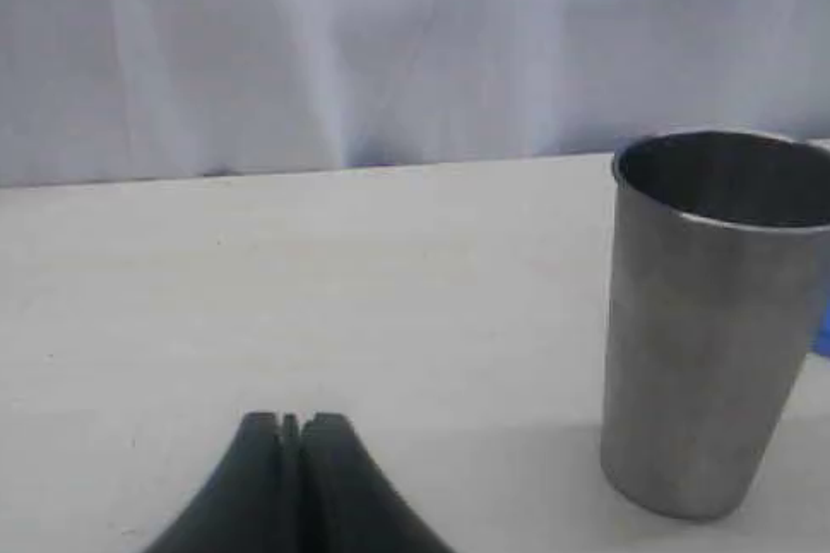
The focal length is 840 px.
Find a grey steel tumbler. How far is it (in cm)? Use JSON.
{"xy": [716, 319], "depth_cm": 30.0}
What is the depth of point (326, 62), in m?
0.654
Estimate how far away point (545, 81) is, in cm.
66.8
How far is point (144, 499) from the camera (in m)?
0.387
